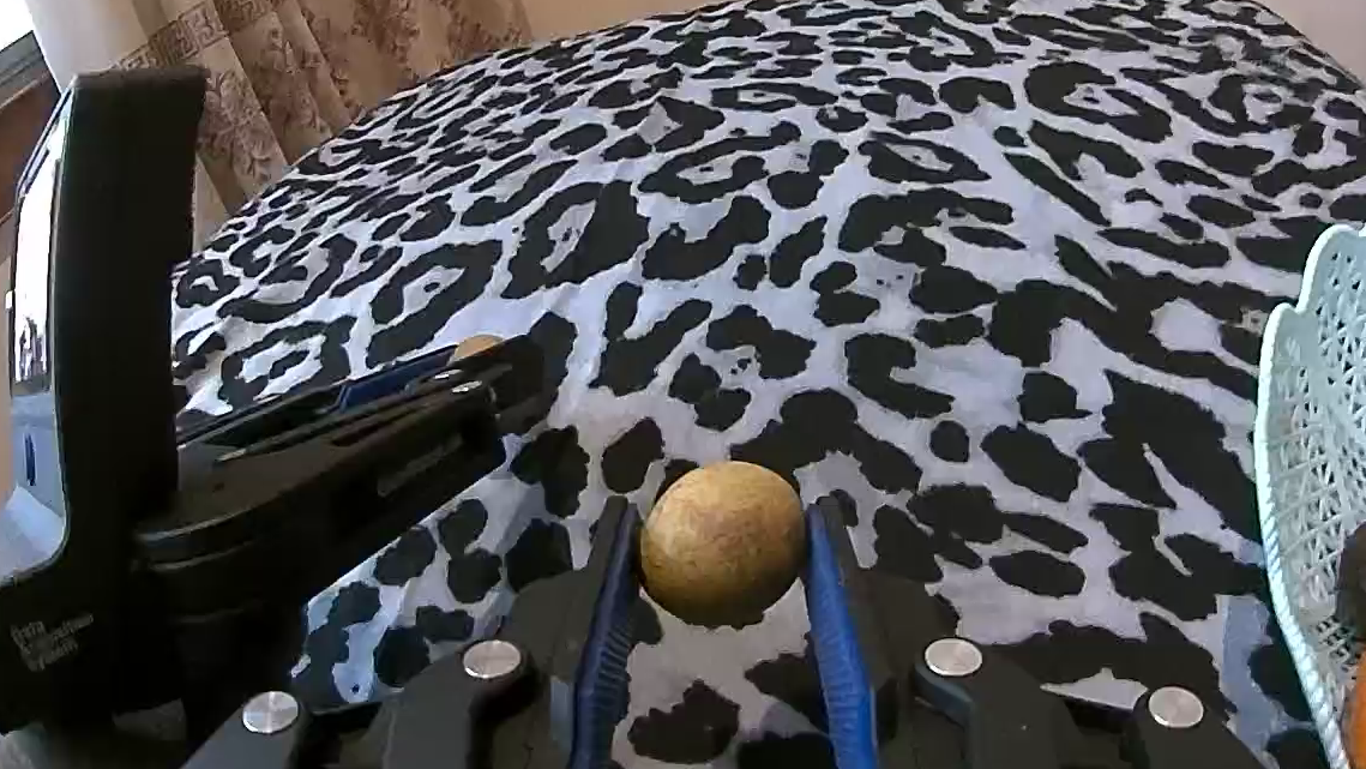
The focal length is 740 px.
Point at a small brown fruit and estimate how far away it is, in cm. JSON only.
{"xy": [720, 548], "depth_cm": 10.9}
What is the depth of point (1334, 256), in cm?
14.2
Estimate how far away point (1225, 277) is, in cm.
21.5
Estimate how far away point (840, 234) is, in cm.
28.2
